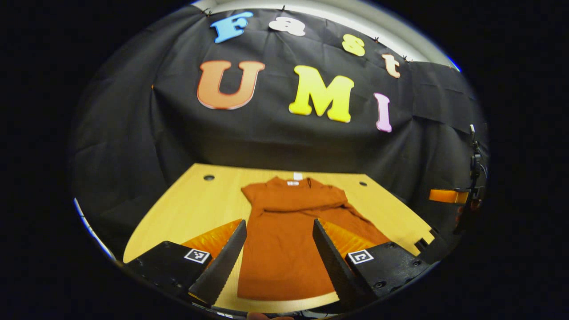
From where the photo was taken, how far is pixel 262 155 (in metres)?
0.701

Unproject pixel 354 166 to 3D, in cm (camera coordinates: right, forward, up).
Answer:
(44.9, 82.3, -2.4)

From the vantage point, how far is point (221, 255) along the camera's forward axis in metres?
0.070

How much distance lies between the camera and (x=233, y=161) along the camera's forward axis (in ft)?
2.304

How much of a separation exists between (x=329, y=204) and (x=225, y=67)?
79.6 cm

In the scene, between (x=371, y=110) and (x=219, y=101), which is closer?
(x=219, y=101)

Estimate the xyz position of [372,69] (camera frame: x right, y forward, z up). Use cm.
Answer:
(56.9, 57.8, 67.8)

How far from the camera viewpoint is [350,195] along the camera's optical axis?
592 millimetres

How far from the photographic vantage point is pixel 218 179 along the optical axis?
0.580 meters

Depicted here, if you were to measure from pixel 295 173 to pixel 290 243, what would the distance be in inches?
19.63

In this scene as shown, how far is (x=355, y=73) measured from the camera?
0.578m

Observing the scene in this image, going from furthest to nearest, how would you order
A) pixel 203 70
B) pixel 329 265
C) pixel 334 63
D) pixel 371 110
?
pixel 371 110 → pixel 334 63 → pixel 203 70 → pixel 329 265

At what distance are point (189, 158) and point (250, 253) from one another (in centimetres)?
65.8

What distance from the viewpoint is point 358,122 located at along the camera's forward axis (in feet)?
2.238

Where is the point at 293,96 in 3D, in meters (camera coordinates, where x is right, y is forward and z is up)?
(0.044, 0.589, 0.350)

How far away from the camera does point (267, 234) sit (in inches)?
12.55

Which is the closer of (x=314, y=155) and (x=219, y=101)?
(x=219, y=101)

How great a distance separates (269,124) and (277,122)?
1.48 inches

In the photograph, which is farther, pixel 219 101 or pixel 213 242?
pixel 219 101

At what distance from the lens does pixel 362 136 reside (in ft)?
2.354

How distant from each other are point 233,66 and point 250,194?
642 mm

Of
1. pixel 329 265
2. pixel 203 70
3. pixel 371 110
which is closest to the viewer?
pixel 329 265

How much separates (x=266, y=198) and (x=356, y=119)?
25.49 inches
